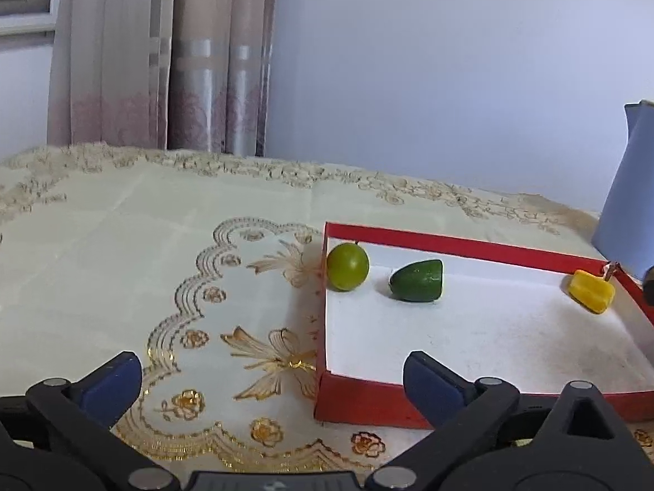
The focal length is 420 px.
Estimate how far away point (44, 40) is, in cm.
74.8
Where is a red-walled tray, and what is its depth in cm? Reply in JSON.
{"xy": [504, 319], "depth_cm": 29.4}
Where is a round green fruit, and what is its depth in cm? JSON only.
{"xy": [346, 261], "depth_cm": 30.5}
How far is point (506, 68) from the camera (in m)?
0.956
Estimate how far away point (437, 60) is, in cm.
103.2
